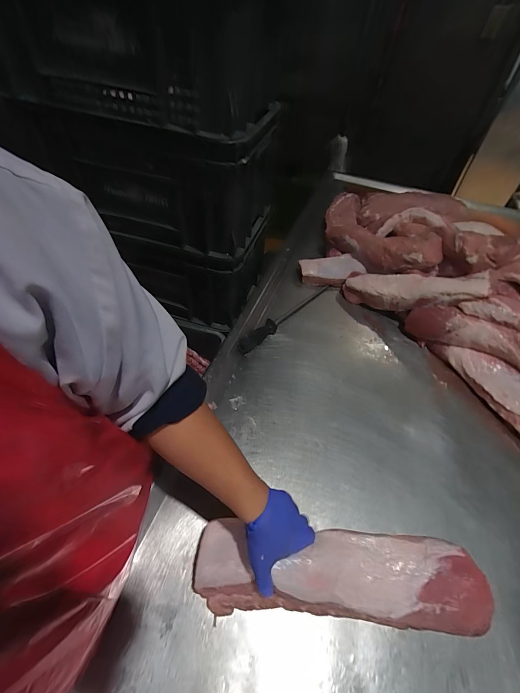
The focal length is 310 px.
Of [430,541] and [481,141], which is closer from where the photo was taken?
[430,541]

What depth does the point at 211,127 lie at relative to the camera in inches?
21.56

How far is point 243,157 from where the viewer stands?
1.927 ft

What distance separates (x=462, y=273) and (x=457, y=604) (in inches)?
30.58

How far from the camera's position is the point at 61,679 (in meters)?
0.300

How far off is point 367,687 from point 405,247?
984 millimetres

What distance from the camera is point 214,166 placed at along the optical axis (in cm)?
58.0

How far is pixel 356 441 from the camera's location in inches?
25.89

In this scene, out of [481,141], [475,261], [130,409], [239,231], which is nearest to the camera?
[130,409]

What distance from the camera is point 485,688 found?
42.9cm

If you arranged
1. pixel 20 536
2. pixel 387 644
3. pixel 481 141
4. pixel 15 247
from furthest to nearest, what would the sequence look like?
pixel 481 141 > pixel 387 644 > pixel 20 536 > pixel 15 247

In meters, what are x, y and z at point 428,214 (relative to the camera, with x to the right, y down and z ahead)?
(0.563, -0.440, 1.039)

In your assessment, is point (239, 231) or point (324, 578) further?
point (239, 231)

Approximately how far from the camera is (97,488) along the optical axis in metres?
0.308

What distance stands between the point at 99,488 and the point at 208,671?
0.326 metres

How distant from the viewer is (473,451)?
2.201 ft

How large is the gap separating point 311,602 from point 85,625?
28.9cm

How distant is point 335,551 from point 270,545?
0.414ft

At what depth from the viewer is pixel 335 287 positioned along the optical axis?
3.249 feet

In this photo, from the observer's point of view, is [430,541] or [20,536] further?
[430,541]

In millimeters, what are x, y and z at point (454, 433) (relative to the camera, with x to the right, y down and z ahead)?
(434, 195, 695)

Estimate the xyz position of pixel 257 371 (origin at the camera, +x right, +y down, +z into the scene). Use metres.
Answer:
(-0.006, 0.060, 0.749)

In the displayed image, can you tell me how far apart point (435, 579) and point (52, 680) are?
18.99 inches
